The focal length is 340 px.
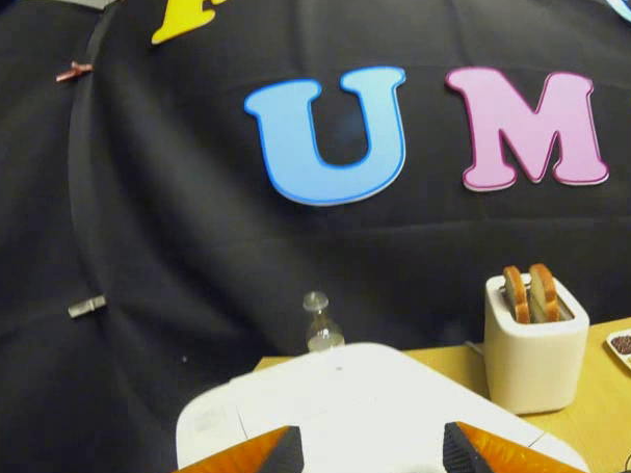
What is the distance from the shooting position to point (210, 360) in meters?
0.758

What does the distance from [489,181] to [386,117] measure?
24.5 centimetres

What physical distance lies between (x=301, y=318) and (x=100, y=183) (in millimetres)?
643

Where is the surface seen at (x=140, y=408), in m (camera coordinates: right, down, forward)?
(-0.498, 0.494, 0.698)

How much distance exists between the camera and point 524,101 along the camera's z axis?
534 millimetres

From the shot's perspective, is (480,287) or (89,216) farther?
(89,216)

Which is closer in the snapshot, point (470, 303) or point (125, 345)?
point (470, 303)

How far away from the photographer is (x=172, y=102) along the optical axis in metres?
0.675

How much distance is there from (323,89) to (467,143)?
30.9 centimetres

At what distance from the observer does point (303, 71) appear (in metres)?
0.619

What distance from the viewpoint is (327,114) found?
624 millimetres

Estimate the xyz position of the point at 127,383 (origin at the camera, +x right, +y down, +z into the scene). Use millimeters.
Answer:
(-516, 407, 695)

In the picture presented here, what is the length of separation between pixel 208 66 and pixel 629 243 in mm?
1072

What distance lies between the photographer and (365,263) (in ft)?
2.140

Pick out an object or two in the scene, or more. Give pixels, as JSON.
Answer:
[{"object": "white rice cooker", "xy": [340, 397]}]

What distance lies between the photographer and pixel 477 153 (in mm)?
576

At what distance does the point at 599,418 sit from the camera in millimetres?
250

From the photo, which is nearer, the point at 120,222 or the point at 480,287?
the point at 480,287
